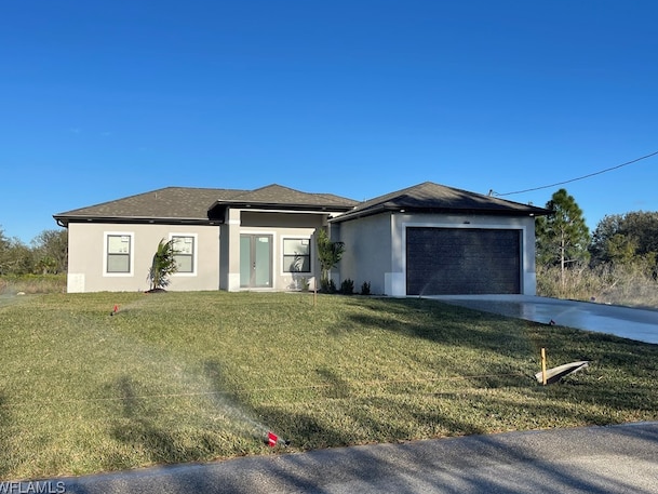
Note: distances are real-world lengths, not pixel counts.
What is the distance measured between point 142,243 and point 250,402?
623 inches

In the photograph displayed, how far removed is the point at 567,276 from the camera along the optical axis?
19924mm

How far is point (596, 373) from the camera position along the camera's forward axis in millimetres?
7251

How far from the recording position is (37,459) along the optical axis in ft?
13.7

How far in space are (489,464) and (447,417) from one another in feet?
3.89

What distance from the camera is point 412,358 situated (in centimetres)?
812

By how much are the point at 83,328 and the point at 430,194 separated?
41.6ft

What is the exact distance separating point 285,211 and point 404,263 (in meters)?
5.23

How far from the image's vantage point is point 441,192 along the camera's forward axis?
1932 cm

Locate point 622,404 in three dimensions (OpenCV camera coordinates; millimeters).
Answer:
(3276, 1758, 5856)

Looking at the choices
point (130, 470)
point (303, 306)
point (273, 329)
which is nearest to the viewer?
point (130, 470)

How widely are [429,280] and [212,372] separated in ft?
36.4

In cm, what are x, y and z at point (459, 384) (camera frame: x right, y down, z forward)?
(170, 178, 682)

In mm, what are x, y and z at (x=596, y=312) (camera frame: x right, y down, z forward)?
(6637, 1632, 12996)

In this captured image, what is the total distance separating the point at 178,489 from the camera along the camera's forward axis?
145 inches

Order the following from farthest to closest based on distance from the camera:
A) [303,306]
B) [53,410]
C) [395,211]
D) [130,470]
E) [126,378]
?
1. [395,211]
2. [303,306]
3. [126,378]
4. [53,410]
5. [130,470]

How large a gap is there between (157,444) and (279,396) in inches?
72.4

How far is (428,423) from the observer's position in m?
5.19

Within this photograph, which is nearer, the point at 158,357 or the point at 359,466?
the point at 359,466

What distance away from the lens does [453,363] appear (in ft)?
25.7

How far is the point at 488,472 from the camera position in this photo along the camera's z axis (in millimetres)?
4004

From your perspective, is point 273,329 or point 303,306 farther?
point 303,306

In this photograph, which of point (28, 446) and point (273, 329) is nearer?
point (28, 446)
